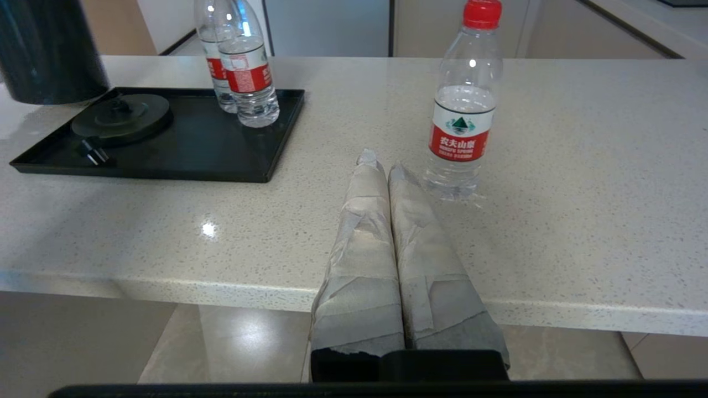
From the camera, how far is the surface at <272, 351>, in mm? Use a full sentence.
The estimated depth of the surface at <272, 351> from the camera is 1151 mm.
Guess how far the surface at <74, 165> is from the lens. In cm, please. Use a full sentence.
In this image, the depth of the surface at <74, 165> is roughly 45.6 cm.
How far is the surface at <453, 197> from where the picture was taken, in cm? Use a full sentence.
The surface at <453, 197> appears at a camera distance of 39.4 cm.
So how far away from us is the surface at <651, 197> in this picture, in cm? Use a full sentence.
The distance between the lens and the surface at <651, 197> is 39.2 cm.
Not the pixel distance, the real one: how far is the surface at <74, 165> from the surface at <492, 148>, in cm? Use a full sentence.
The actual distance between the surface at <74, 165> and the surface at <492, 148> is close to 55.0 cm.
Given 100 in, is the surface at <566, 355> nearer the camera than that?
Yes
